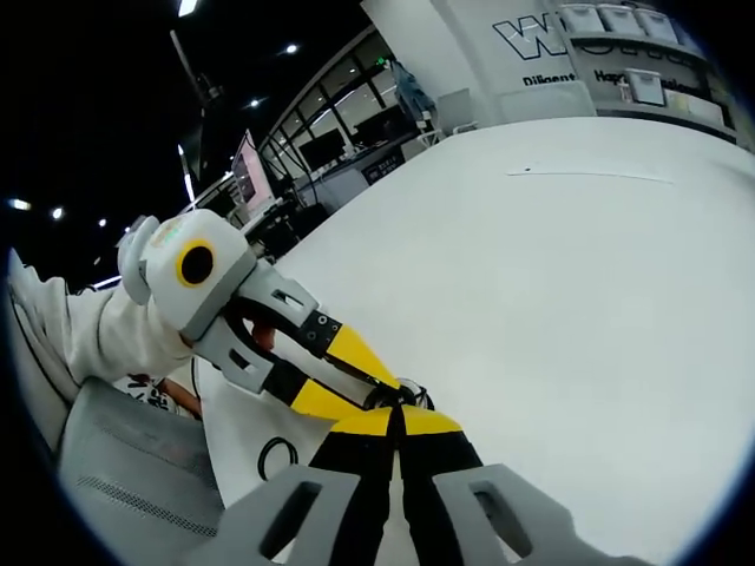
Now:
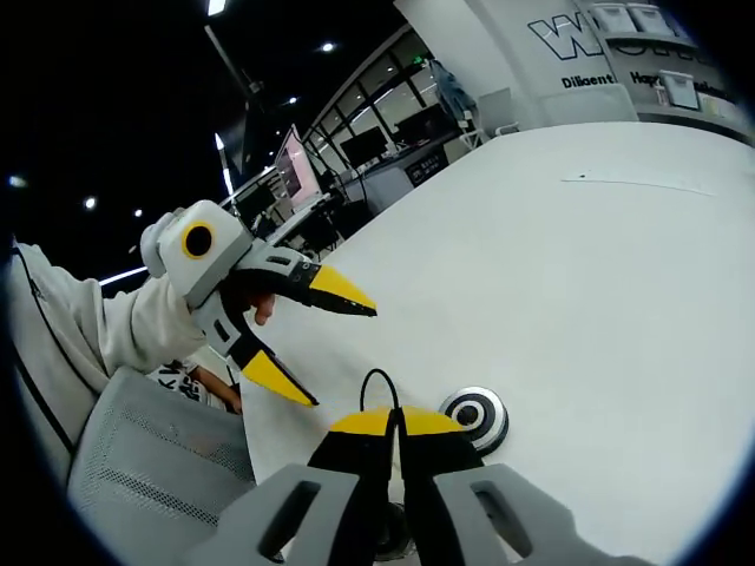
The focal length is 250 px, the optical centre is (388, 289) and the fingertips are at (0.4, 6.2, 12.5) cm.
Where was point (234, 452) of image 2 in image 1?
[200, 458]
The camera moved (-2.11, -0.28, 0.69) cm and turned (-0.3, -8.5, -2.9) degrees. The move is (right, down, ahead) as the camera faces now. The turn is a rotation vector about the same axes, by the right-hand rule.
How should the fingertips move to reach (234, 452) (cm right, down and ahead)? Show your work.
In image 1: (200, 458)
Lens distortion: too large to triangulate
Estimated depth: about 19.9 cm
Right of the camera: about -17.7 cm
Down from the camera: about 18.6 cm
From the fingertips = (right, down, depth) - fingertips = (-17.7, 18.6, 19.9) - (0.4, 6.2, 12.5) = (-18.1, 12.4, 7.4) cm
Between the fingers? no
